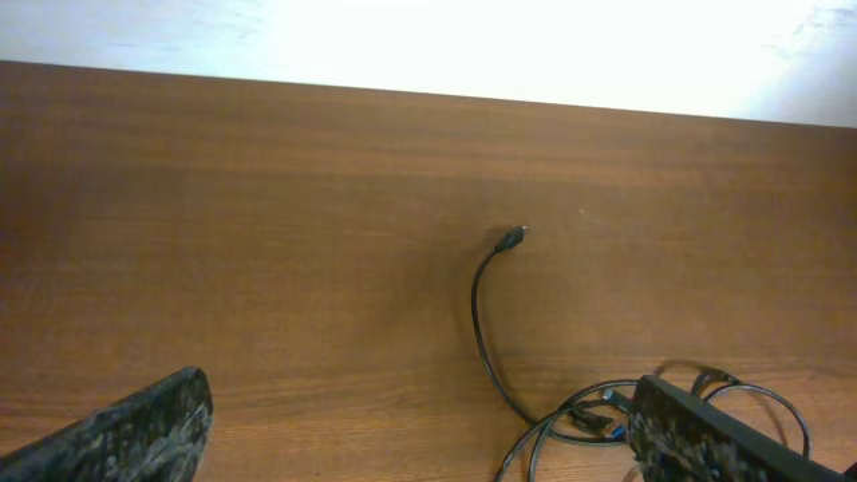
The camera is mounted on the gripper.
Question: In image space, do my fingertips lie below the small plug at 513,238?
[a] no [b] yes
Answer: [b] yes

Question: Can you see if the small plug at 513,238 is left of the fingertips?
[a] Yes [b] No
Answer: [b] No

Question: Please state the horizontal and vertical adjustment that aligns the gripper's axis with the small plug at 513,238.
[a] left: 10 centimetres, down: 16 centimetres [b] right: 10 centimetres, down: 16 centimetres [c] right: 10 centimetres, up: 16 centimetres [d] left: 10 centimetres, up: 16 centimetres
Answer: [b] right: 10 centimetres, down: 16 centimetres

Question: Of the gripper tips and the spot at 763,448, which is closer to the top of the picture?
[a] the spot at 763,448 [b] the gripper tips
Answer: [b] the gripper tips

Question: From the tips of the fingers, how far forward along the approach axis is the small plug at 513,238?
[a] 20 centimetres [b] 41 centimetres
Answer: [b] 41 centimetres

